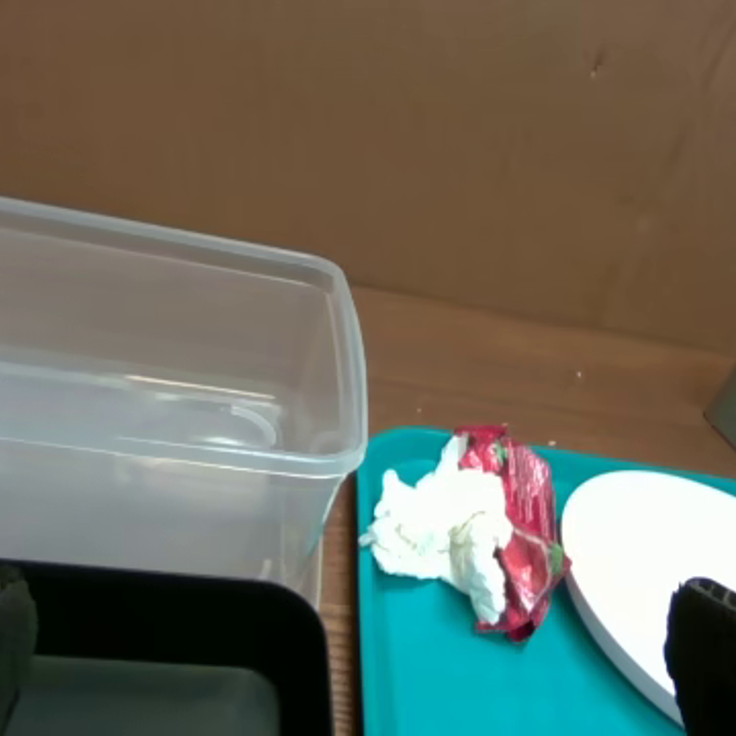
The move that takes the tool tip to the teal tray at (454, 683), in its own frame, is 4.4 cm to the right, 17.1 cm down and 12.3 cm forward.
